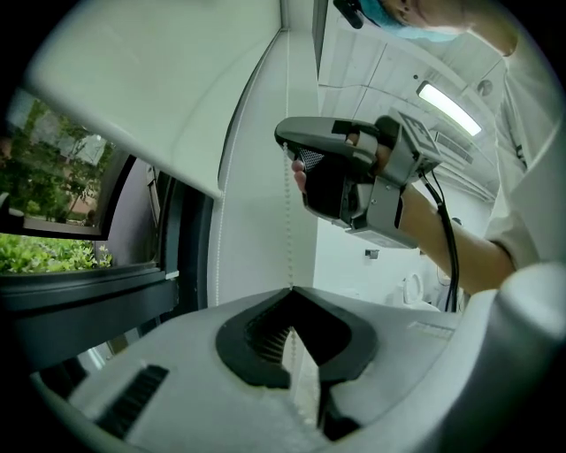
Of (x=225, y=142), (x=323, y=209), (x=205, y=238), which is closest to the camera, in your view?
(x=323, y=209)

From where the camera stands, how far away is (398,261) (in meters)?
1.58

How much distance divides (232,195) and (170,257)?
17.6 cm

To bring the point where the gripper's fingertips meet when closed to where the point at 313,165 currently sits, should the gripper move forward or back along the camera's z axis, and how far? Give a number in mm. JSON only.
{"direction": "forward", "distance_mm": 33}

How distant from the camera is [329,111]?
1393 millimetres

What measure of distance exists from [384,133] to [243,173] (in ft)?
0.88

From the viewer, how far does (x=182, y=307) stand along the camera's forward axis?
0.721ft

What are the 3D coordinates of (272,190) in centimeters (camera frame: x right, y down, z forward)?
(-2.8, -7.4, 27.4)

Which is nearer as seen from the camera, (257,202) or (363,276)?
(257,202)

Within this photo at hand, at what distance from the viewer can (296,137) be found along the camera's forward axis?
0.12 m

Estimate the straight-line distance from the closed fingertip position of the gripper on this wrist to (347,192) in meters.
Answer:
0.11

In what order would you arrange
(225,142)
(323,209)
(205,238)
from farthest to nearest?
(225,142)
(205,238)
(323,209)

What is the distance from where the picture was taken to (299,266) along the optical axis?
0.25 m

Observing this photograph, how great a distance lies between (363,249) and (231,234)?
1.87m

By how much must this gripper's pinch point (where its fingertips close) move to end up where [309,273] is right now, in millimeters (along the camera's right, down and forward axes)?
(39, 41, 140)

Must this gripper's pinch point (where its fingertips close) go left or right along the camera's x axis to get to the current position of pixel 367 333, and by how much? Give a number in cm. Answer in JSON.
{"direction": "right", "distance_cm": 2.8}

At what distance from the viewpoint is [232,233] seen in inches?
10.66

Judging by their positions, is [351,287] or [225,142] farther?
[351,287]

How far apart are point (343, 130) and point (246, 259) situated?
262 mm

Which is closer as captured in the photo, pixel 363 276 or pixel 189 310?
pixel 189 310

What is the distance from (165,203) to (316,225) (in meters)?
0.29

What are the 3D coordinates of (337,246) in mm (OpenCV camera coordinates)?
(688, 279, 1711)

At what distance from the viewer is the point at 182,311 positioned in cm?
21.9

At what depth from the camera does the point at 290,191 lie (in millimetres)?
270

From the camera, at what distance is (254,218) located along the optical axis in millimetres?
271

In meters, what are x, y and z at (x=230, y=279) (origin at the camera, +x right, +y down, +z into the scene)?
(-0.118, 0.114, 0.260)

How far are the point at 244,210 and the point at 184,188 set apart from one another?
13.2 centimetres
